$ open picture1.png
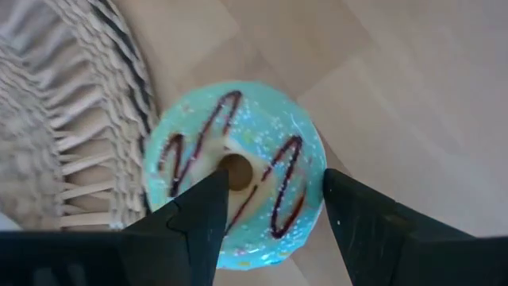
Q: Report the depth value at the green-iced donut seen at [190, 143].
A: 104mm
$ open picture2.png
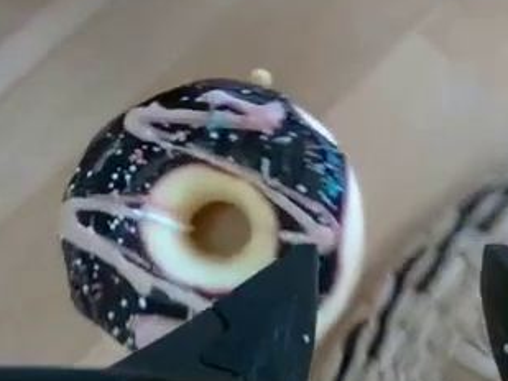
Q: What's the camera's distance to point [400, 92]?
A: 166mm
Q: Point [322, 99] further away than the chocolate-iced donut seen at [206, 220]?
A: Yes
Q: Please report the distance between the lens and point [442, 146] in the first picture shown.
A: 115mm
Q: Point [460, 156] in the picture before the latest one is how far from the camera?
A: 113mm
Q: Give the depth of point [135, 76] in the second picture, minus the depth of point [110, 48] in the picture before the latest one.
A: 38mm
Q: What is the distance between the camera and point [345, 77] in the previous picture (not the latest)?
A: 123mm
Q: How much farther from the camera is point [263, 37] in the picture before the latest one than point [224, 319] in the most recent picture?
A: 57mm
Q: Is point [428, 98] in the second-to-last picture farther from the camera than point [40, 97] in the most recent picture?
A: No
